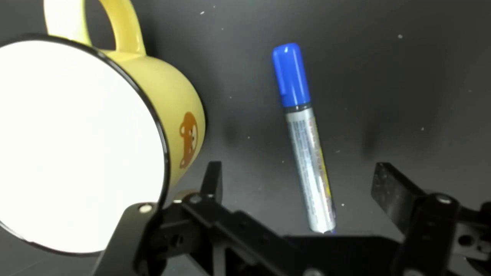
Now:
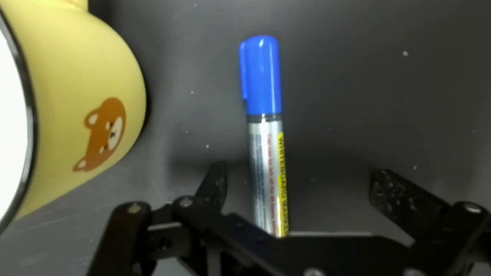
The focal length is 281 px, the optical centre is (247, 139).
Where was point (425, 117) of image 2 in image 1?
[425, 85]
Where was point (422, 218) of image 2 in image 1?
on the gripper
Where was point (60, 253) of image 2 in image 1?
hidden
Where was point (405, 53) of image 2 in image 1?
[399, 36]
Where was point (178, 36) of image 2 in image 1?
[213, 55]
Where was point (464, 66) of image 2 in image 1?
[453, 38]
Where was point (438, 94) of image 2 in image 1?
[434, 65]
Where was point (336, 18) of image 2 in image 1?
[338, 18]
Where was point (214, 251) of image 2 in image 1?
on the gripper
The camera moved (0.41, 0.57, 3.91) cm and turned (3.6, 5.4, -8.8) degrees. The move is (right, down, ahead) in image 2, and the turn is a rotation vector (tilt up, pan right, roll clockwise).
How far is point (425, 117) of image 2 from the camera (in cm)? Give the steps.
Match in image 1: (425, 85)
Lens distortion: small
Corrected for the turn = (425, 85) rotated by (-3.6, -5.4, 8.8) degrees = (393, 130)
Parallax in x = 393 - 425 = -32 px
Pixels from centre = 393 - 247 = 146 px
Depth = (focal length × move right - pixels from centre × move ahead) / parallax = (281 × 0.41 - 146 × 3.91) / (-32) = (115.21 - 570.86) / (-32) = -455.65 / (-32) = 14.2 cm
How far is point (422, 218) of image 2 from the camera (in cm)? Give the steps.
Match in image 1: it moves with the camera, so can't triangulate
Depth by eye ≈ 9.6 cm
